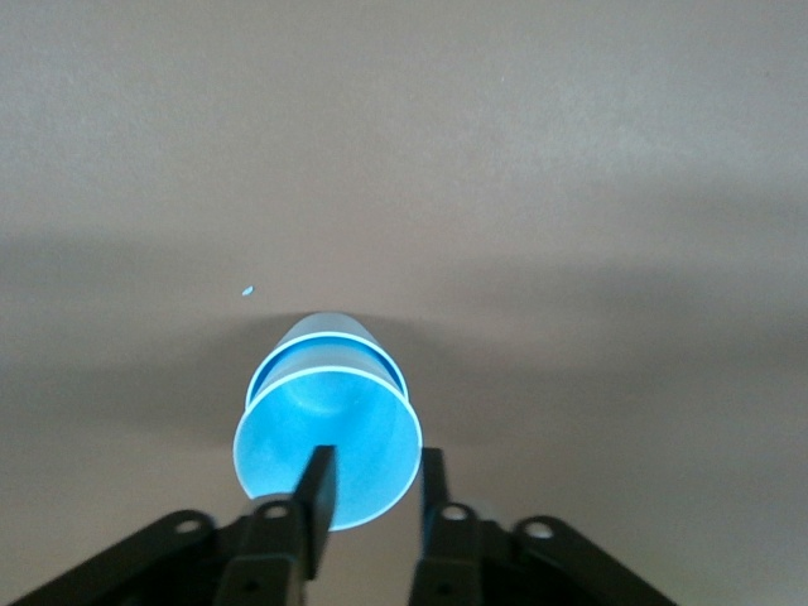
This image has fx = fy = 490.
fingertip approach distance the light-blue cup	0.122 m
lateral correction for the light-blue cup	0.037 m left
wrist-cam vertical offset from the tool axis to the light-blue cup	0.005 m up
